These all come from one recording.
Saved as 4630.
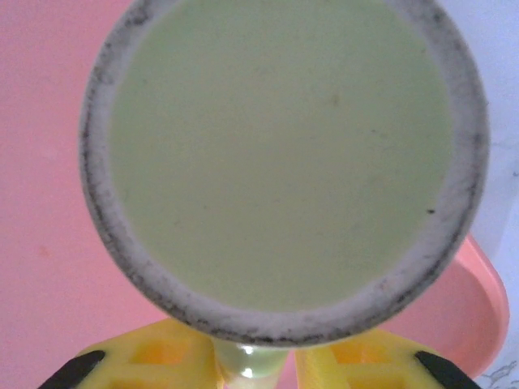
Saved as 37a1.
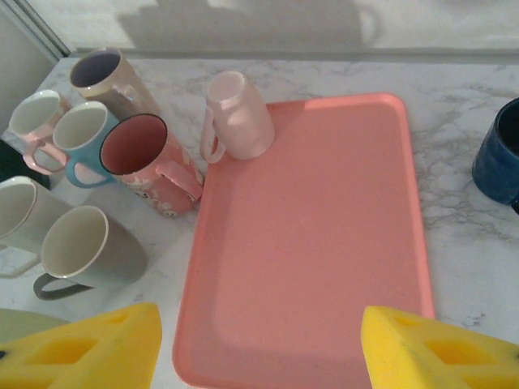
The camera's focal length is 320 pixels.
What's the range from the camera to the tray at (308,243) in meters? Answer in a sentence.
From the viewpoint of this photo, the tray at (308,243) is 0.378 m away.

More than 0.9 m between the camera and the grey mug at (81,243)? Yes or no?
No.

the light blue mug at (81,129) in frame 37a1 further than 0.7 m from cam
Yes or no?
No.

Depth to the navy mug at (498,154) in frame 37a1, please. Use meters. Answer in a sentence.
Measured from the camera, the navy mug at (498,154) in frame 37a1 is 0.300 m away.

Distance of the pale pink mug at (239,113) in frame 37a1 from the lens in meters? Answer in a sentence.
The image puts the pale pink mug at (239,113) in frame 37a1 at a depth of 0.387 m.

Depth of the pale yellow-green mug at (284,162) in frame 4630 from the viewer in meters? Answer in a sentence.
Along the camera's viewing axis, the pale yellow-green mug at (284,162) in frame 4630 is 0.057 m out.

